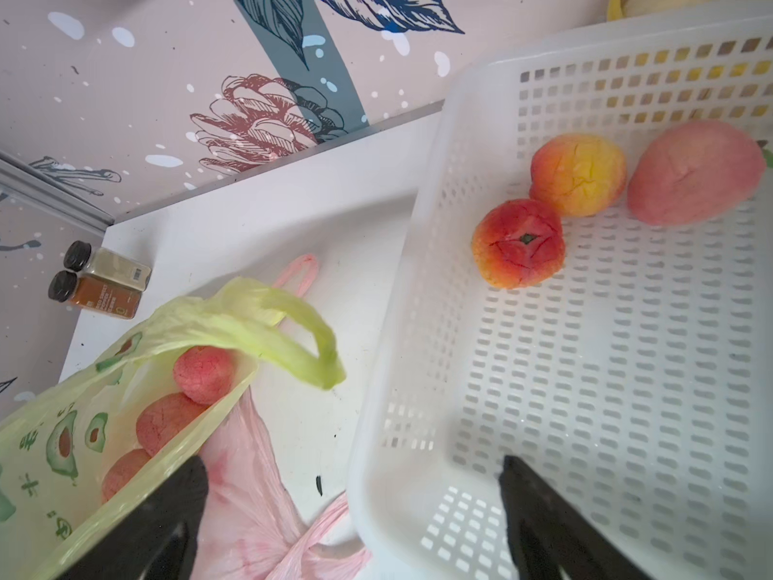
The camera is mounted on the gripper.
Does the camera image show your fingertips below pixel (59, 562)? No.
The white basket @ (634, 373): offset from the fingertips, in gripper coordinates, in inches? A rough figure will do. Right 8in; down 3in; forward 5in.
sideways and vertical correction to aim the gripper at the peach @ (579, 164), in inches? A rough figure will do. Right 7in; up 2in.
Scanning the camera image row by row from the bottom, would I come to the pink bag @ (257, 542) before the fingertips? Yes.
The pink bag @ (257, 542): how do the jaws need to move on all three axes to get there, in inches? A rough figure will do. Left 4in; down 11in; forward 5in.
